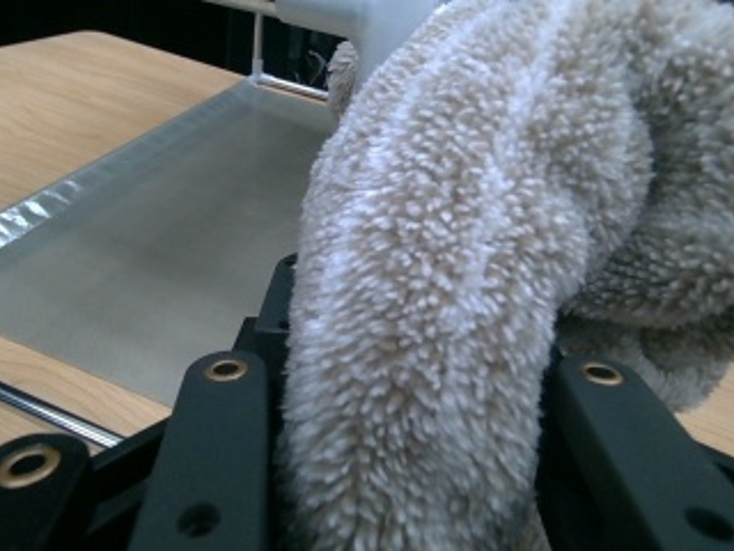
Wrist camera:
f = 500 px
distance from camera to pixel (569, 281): 0.07 meters
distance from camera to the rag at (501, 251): 0.07 meters
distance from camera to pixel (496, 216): 0.07 meters
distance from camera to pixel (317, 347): 0.07 meters
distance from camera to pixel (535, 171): 0.07 meters
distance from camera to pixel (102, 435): 0.22 meters
